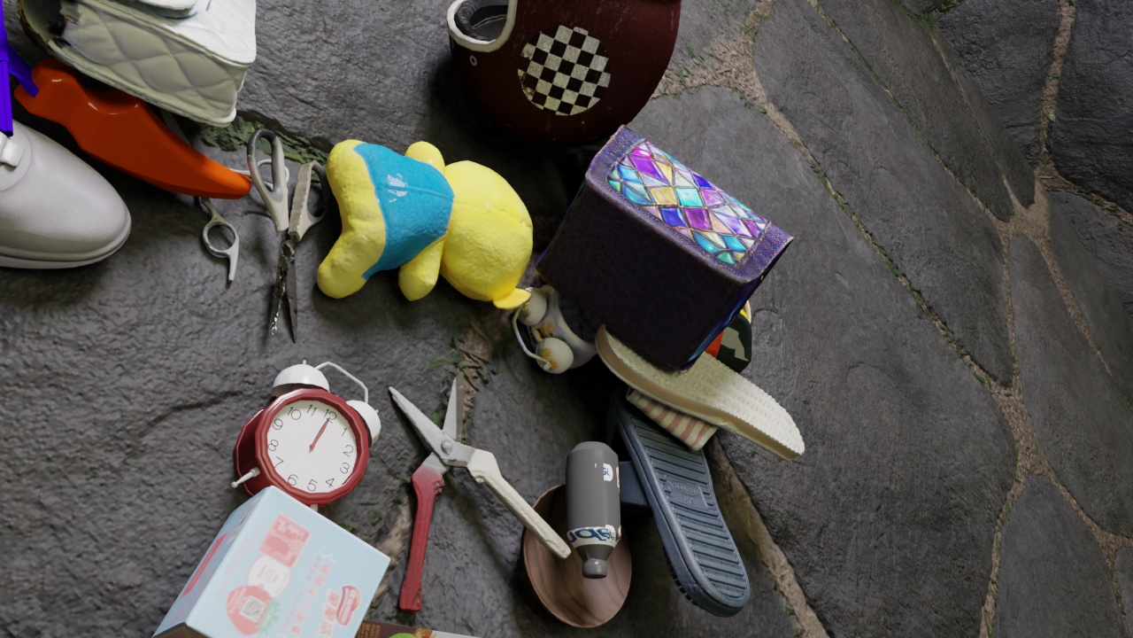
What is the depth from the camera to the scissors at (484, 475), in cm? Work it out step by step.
Edges: (401, 393), (401, 609)
True size across the line of sight ≈ 17.3 cm
Size in pixels = 609 − 393 = 216 px
Focal length ≈ 810 px
Distance = focal length × true size / size in pixels = 810 × 17.3 / 216 = 64.9 cm
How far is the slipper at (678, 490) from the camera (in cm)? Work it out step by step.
Edges: (620, 393), (697, 606)
True size across the line of sight ≈ 20.9 cm
Size in pixels = √((697 − 620)² + (606 − 393)²) = 226 px
Distance = focal length × true size / size in pixels = 810 × 20.9 / 226 = 74.9 cm
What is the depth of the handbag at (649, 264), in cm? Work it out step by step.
Edges: (577, 193), (742, 308)
True size across the line of sight ≈ 19.6 cm
Size in pixels = √((742 − 577)² + (308 − 193)²) = 201 px
Distance = focal length × true size / size in pixels = 810 × 19.6 / 201 = 79.0 cm
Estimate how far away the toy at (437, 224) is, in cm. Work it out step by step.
Edges: (322, 261), (530, 259)
True size across the line of sight ≈ 18.4 cm
Size in pixels = √((530 − 322)² + (261 − 259)²) = 208 px
Distance = focal length × true size / size in pixels = 810 × 18.4 / 208 = 71.7 cm
